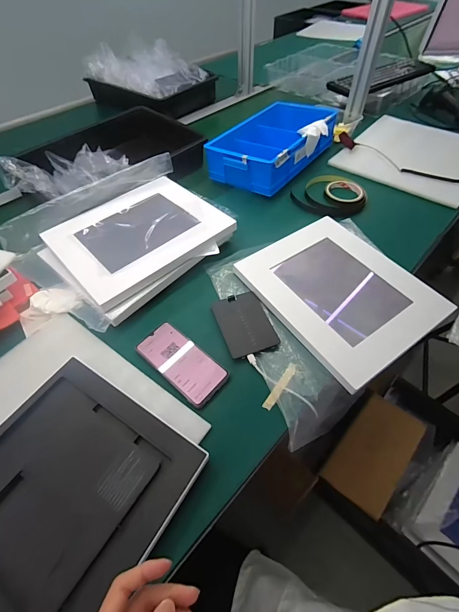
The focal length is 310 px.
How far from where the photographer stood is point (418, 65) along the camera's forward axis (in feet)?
3.38

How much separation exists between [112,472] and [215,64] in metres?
1.47

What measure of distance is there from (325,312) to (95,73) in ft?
3.75

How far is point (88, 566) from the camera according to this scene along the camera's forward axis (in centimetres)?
32.0

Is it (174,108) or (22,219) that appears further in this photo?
(174,108)

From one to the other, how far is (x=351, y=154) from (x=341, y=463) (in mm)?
806

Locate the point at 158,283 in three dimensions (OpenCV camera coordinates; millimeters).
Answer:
(-128, -40, 550)

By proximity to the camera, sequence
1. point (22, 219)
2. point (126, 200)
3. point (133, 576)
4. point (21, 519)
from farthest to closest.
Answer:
point (126, 200) > point (22, 219) > point (21, 519) > point (133, 576)

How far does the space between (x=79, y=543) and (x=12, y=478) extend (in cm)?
11.7

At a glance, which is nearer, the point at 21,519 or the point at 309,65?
the point at 21,519

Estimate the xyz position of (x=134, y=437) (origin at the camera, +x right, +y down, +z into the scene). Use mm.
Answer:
(-122, 169, 396)

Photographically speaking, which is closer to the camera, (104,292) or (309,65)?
(104,292)

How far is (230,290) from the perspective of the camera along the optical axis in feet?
1.90

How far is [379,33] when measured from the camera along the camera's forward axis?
29.92 inches

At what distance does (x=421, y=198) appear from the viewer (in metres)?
0.73

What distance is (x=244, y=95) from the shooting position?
1.12 metres

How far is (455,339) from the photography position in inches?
16.35

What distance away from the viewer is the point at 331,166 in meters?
0.81

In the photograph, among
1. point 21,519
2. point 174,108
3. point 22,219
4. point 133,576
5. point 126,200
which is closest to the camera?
point 133,576

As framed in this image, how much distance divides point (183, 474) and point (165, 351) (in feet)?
0.60

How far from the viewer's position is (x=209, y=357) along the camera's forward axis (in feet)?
1.58

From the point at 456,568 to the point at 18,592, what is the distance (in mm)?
947

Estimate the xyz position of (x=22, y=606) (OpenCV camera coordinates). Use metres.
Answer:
(-0.202, 0.294, 0.302)
